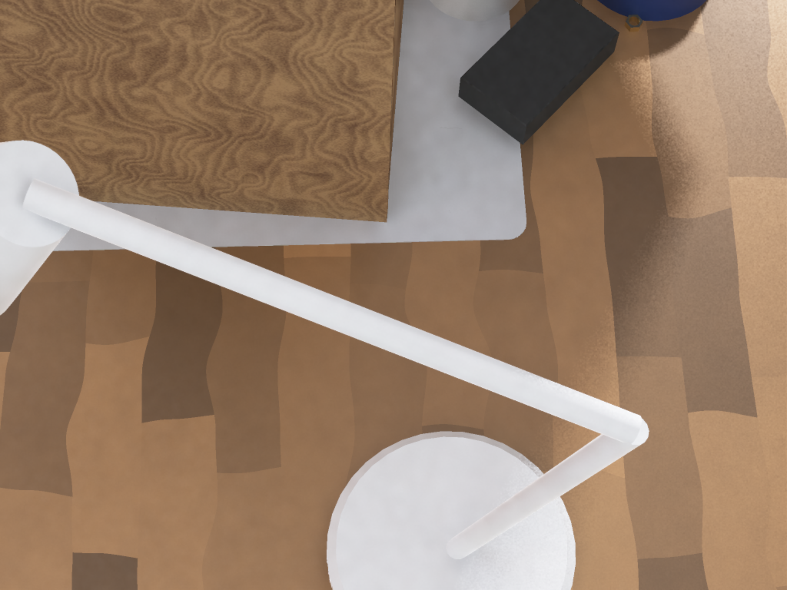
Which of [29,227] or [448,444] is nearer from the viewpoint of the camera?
[29,227]

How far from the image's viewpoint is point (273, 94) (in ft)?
2.59

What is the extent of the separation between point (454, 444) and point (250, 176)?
0.19 meters

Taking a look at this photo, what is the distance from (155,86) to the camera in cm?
78.9

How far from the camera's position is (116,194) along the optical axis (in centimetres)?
90.2

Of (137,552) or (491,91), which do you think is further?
(491,91)

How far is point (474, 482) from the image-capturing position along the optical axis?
2.710 feet

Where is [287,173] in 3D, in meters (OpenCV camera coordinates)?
(-0.060, -0.069, 0.863)

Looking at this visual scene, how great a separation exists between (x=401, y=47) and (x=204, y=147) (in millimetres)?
178

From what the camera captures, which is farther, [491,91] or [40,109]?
[491,91]

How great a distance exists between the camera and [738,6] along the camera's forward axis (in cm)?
98.0

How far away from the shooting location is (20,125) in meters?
0.83

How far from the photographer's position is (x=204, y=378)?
867 millimetres

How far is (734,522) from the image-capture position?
838 millimetres

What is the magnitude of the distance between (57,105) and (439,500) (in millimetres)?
294

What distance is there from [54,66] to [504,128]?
0.29 m

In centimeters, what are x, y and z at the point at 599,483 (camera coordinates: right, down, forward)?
(11.4, 10.5, 84.6)
